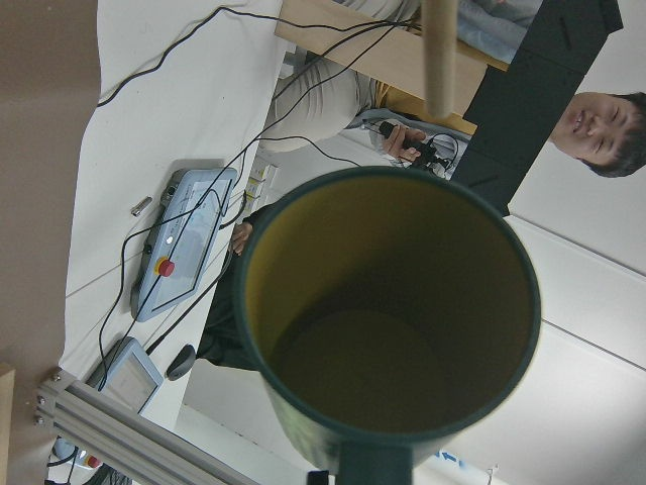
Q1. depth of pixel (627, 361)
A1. roughly 224.6 centimeters

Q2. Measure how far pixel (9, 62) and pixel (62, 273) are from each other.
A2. roughly 21.3 centimeters

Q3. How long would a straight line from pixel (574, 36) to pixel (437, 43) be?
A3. roughly 79.6 centimeters

